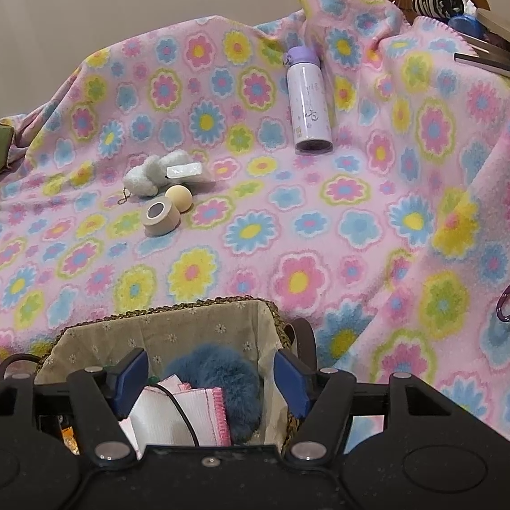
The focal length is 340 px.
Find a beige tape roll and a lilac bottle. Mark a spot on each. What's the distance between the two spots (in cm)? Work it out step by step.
Beige tape roll: pixel (160, 217), depth ≈ 41.9 cm
Lilac bottle: pixel (305, 77), depth ≈ 47.6 cm
Difference in the image plane ≈ 33.5 cm
Depth difference = 47.6 - 41.9 = 5.7 cm
Distance = sqrt(difference in the image plane^2 + depth difference^2) = sqrt(33.5^2 + 5.7^2) = 34.0 cm
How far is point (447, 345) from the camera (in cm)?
24.0
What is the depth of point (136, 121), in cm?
57.1
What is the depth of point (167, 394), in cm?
23.6
